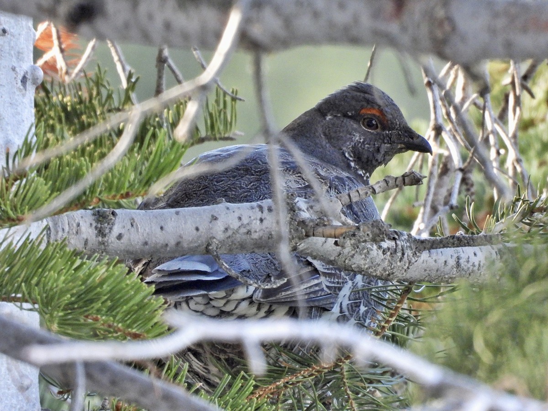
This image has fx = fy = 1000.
Roughly how long would you say the thin dry twig @ 275,172 is? Use a full sentence.
=> The longest measurement of the thin dry twig @ 275,172 is around 0.180 metres.
What's the distance from my viewpoint to the thin dry twig @ 275,172? Use a full sentence.
=> The camera depth at the thin dry twig @ 275,172 is 0.677 metres.
